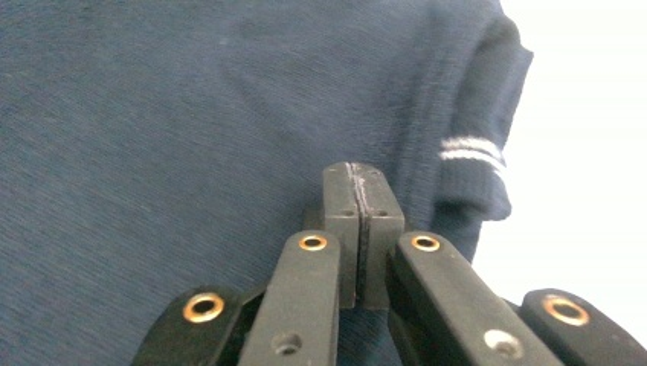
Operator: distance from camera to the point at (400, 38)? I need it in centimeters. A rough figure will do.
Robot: 17 cm.
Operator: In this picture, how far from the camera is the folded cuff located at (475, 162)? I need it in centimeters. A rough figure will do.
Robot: Roughly 11 cm.
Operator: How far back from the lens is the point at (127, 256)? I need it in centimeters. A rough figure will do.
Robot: The point at (127, 256) sits about 10 cm away.
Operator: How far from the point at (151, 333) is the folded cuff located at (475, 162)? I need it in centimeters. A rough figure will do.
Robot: I get 10 cm.
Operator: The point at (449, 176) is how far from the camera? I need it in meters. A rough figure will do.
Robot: It's about 0.11 m away.
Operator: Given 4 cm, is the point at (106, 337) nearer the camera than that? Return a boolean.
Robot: False
